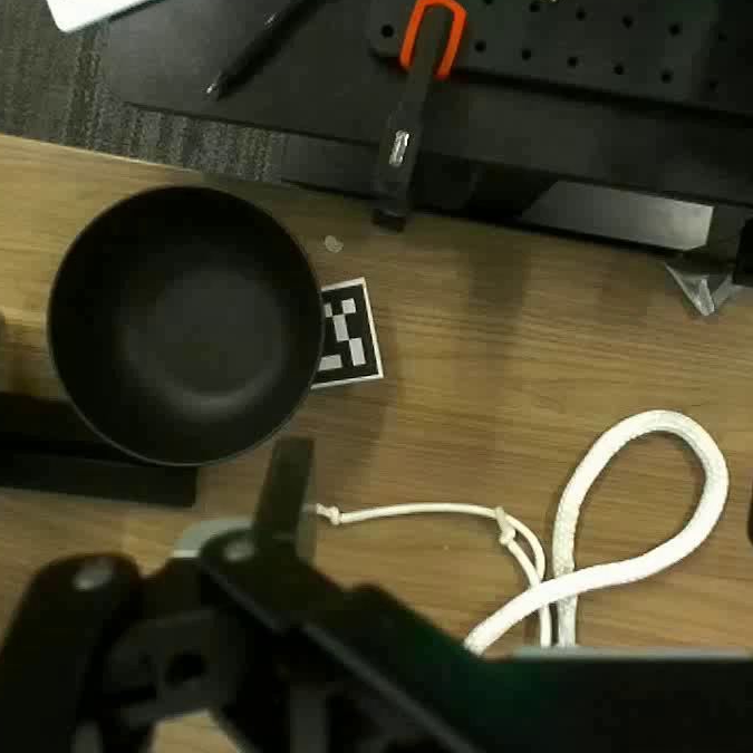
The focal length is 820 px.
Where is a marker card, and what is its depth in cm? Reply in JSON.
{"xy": [347, 334], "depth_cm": 54.9}
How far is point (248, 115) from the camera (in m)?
0.490
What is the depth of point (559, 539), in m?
0.555
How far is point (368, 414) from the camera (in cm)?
56.8
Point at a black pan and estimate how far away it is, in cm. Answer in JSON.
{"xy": [189, 324], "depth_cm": 56.6}
